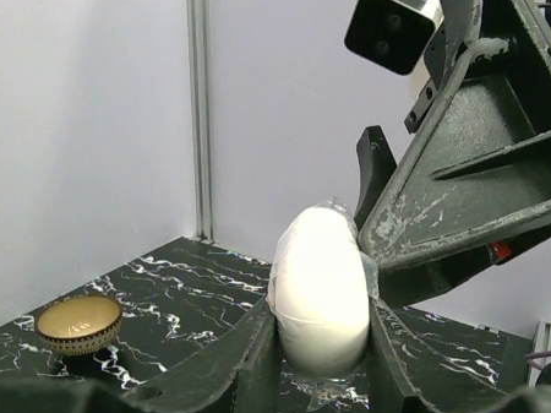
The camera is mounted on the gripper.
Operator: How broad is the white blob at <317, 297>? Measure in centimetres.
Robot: 2.6 cm
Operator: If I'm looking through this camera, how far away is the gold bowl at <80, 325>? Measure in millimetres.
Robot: 683 mm
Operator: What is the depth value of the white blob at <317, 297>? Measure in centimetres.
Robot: 11.8 cm
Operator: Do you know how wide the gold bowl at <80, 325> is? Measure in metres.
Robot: 0.109 m
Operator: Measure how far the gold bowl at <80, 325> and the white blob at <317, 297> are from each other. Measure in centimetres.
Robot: 67.4 cm
